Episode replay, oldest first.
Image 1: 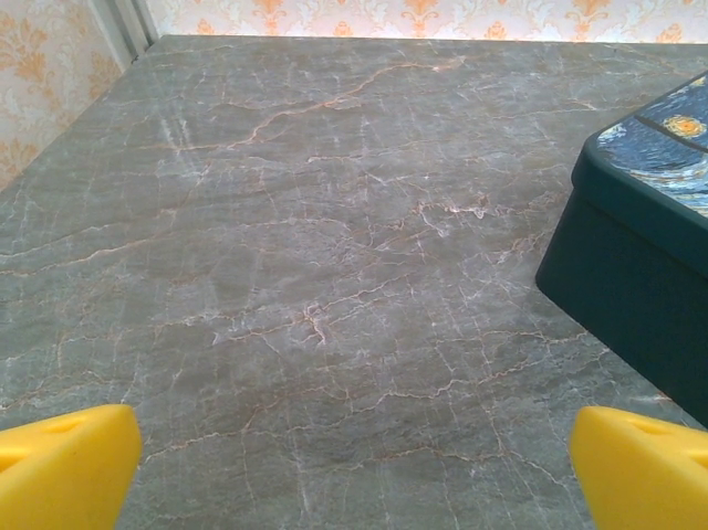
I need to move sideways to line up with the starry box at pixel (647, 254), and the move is 9.8 centimetres right.
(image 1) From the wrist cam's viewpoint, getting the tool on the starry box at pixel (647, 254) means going up.
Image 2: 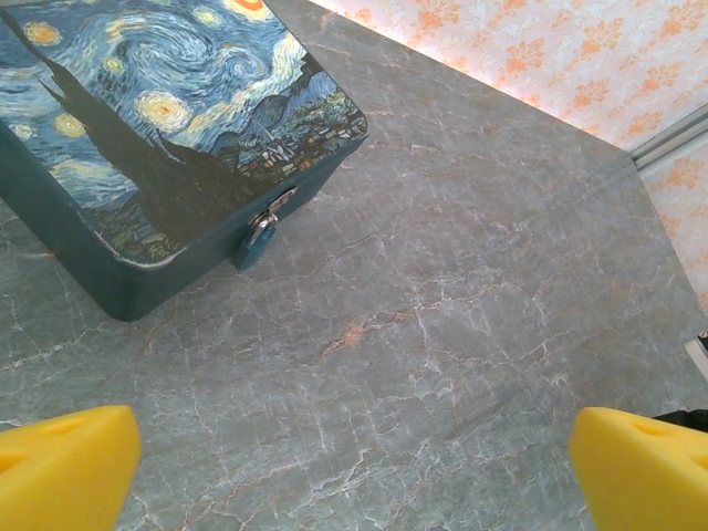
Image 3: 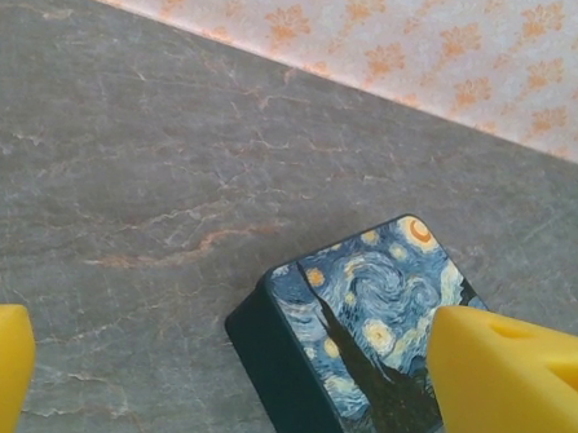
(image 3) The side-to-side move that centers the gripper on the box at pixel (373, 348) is 9.2 centimetres right.
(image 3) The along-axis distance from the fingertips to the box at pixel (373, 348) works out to 16.7 centimetres.
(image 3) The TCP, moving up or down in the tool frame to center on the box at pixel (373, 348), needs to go 18.8 centimetres down.
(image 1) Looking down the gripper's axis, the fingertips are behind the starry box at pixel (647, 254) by 6.5 centimetres.
